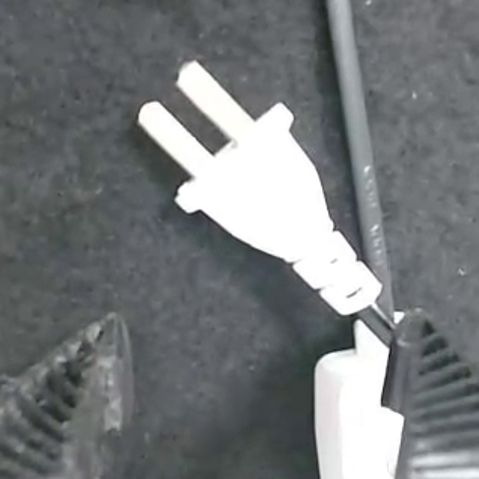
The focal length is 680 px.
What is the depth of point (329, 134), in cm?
13.3
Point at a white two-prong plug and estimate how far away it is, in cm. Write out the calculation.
Position in the image: (258, 189)
Edge pixels: (212, 219), (314, 166)
Apparent size = √((314 - 212)² + (219 - 166)²) = 115 px
Actual size ≈ 2.1 cm
Distance = focal length · actual size / apparent size = 680 · 2.1 / 115 = 12.4 cm
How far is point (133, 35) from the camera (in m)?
0.123
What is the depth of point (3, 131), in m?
0.122
